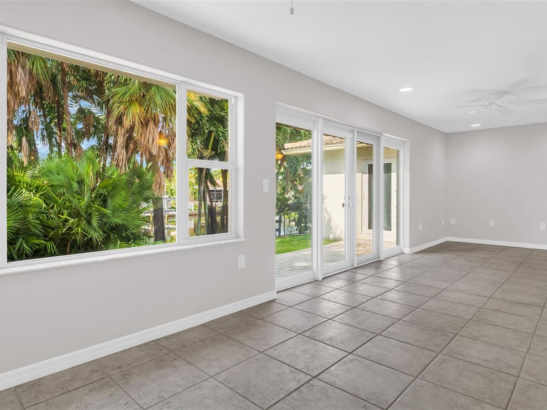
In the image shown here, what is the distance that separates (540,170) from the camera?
280 inches

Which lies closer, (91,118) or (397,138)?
(91,118)

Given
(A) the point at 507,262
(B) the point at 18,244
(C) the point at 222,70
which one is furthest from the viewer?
(A) the point at 507,262

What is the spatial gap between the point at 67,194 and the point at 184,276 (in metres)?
1.10

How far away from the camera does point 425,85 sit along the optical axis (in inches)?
178

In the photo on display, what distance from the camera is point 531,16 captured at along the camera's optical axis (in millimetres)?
2834

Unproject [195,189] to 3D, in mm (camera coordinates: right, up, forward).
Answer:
(-723, 145, 3070)

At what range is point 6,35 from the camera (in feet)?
6.47

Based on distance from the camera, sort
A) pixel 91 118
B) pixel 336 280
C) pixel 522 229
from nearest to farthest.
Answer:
pixel 91 118
pixel 336 280
pixel 522 229

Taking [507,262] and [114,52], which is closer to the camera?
[114,52]

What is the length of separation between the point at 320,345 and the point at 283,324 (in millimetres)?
470

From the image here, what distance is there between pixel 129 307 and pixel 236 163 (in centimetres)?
162

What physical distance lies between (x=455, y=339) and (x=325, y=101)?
9.69 ft

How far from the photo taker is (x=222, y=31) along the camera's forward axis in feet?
9.54

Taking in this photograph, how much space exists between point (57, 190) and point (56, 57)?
920 mm

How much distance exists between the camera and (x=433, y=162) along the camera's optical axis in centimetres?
748

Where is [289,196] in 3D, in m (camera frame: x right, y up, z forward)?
(0.18, 0.10, 4.16)

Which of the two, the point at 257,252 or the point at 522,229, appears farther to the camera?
the point at 522,229

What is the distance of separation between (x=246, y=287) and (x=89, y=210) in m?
1.64

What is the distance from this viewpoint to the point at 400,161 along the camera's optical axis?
6.57m

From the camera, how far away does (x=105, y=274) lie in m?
2.33

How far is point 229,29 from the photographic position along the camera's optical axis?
2891mm

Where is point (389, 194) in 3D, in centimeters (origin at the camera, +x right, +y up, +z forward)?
(208, 18, 630)
